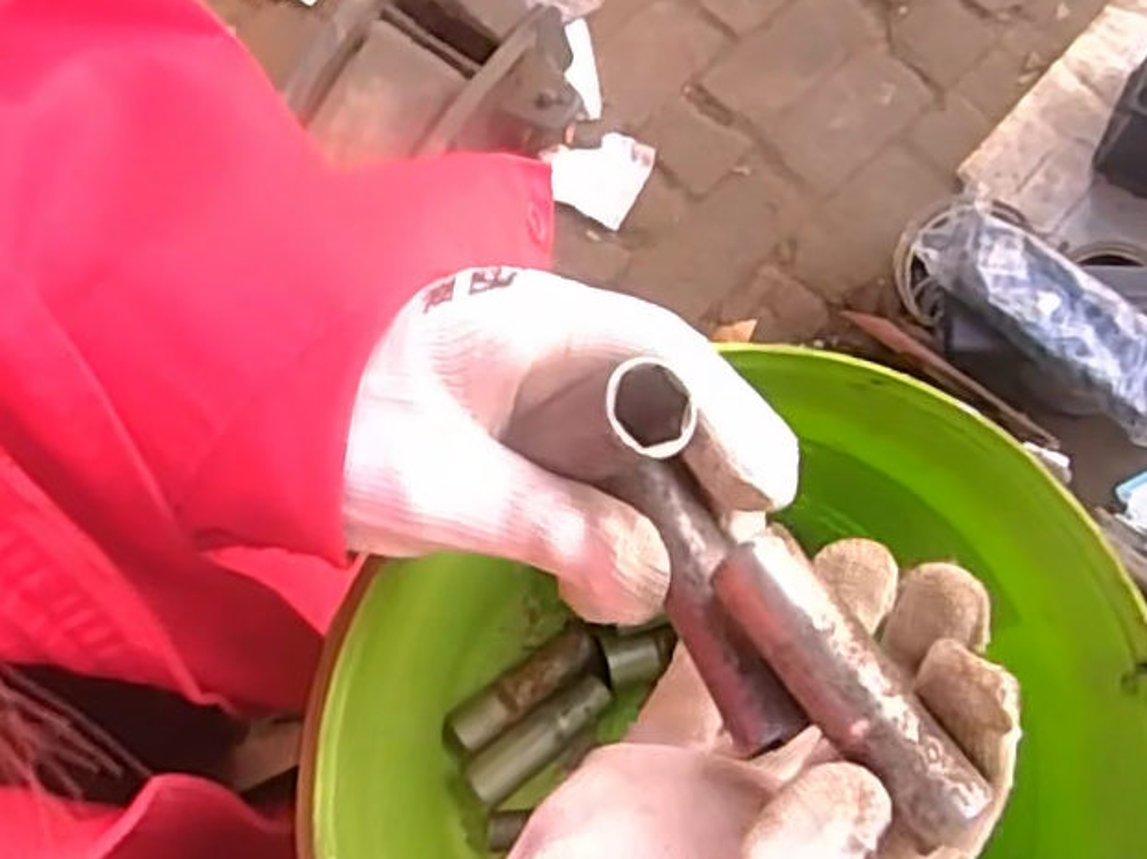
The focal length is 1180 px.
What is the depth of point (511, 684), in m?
0.558
